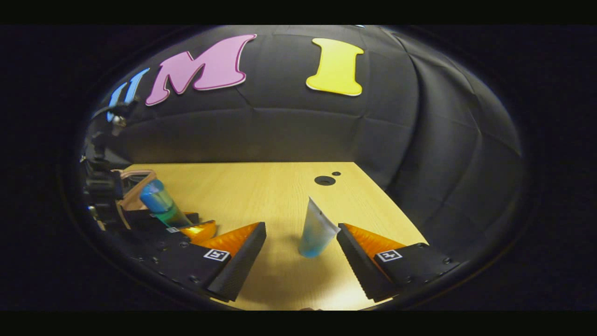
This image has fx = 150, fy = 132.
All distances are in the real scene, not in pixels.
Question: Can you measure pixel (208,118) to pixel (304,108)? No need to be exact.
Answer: 280 millimeters

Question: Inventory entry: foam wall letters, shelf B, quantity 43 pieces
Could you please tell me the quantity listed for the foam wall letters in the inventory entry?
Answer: The listed quantity is 43 pieces.

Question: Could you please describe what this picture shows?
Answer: A wide-angle view shows a gripper with two black and orange fingers over a light wooden table, with a translucent bluish tube-like item between them and large colourful letters on a black cloth behind.

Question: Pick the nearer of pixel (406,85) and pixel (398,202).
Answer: pixel (406,85)

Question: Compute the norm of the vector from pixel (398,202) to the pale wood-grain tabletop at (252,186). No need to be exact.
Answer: 615 millimeters

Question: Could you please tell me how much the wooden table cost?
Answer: I'm sorry, but the table's price can't be told from this photo.

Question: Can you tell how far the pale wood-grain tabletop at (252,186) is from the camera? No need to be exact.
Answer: 343 millimeters

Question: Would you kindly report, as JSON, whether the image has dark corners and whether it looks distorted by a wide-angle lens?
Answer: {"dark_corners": true, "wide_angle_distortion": true}

